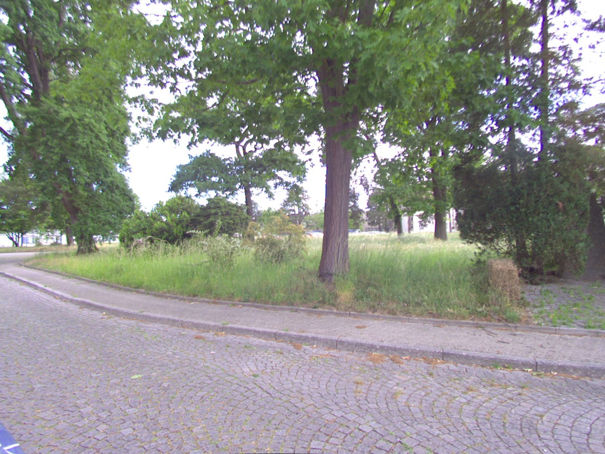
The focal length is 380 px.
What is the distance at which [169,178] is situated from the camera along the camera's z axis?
26291 mm

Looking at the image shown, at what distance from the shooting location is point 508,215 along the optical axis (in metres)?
9.53

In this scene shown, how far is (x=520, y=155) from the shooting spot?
926cm

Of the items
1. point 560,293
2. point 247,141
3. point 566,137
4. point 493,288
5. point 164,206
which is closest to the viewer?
point 247,141

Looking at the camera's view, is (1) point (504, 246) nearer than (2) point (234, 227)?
Yes

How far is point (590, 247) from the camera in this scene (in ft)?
31.2

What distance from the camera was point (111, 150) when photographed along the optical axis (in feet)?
90.1

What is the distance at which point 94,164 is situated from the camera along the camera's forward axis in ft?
83.1

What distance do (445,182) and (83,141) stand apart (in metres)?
27.2

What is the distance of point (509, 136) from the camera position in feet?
32.3

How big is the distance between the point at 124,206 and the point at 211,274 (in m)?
20.3

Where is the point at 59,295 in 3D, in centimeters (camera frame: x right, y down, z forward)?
(-655, 179, 978)

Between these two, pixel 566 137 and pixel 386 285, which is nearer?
pixel 386 285

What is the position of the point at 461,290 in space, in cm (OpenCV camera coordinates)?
(279, 110, 686)

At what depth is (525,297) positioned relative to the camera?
6.70 metres

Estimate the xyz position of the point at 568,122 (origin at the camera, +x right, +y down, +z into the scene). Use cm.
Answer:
(687, -264, 1022)

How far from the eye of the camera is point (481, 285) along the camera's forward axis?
8.52 meters

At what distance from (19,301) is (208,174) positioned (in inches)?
770

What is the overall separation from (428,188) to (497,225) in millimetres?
24705

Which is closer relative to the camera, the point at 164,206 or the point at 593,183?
the point at 593,183

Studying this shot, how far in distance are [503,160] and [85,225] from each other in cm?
2311

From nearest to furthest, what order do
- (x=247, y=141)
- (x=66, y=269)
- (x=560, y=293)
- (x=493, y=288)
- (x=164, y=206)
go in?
(x=247, y=141), (x=493, y=288), (x=560, y=293), (x=66, y=269), (x=164, y=206)

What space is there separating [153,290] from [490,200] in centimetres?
883
